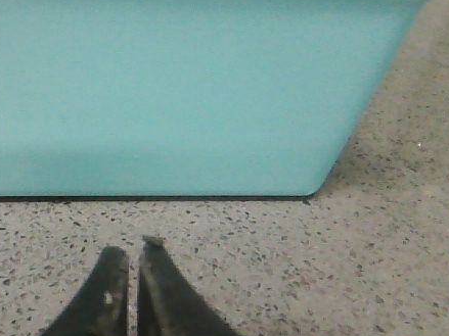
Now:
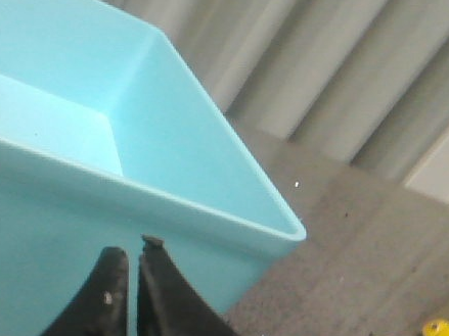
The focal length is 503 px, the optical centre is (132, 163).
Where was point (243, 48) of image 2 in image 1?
out of view
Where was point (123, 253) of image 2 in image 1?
on the gripper
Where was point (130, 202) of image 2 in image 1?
out of view
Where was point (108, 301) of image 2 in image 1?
on the gripper
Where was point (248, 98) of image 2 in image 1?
out of view
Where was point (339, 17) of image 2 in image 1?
out of view
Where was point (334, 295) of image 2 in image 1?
out of view
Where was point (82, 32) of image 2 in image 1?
out of view
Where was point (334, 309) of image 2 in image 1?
out of view
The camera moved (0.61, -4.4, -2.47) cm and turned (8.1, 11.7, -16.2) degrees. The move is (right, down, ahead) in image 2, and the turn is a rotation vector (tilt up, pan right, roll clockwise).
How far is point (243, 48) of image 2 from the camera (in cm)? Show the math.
In image 1: out of view, so can't triangulate
Estimated depth ≈ 69.3 cm
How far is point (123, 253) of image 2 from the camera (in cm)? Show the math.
In image 1: it moves with the camera, so can't triangulate
Estimated depth ≈ 10.5 cm
